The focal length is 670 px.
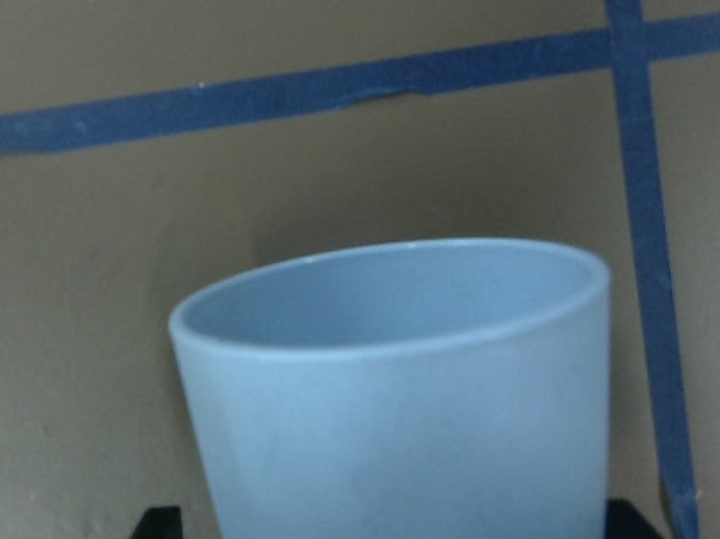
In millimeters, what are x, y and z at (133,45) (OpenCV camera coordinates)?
(-52, -52, 153)

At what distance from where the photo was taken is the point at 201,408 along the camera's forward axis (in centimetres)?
10.8

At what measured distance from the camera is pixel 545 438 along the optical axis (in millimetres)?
101

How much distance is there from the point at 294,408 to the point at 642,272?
0.124 metres

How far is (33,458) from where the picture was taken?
6.18 inches

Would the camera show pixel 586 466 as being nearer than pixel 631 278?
Yes

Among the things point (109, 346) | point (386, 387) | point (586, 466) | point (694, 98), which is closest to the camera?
point (386, 387)

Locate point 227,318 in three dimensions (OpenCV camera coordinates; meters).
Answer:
(-0.030, 0.011, 0.153)

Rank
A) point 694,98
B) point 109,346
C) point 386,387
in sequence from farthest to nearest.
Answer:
point 694,98
point 109,346
point 386,387

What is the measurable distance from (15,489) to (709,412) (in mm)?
182

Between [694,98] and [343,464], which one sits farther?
[694,98]

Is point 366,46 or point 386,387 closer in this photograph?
point 386,387

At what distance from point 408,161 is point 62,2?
0.088 m

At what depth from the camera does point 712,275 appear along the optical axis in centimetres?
18.6

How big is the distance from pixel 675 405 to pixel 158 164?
0.151 metres

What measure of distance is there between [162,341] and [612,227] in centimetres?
11.9

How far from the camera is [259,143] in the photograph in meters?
0.160

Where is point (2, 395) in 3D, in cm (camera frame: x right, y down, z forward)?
(-8.4, 3.0, 15.4)

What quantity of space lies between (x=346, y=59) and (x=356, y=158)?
0.077 feet

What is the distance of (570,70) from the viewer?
0.567 feet

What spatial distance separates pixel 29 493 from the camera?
0.158 m

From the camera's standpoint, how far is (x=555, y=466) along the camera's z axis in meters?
0.103

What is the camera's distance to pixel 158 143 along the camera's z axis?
156mm
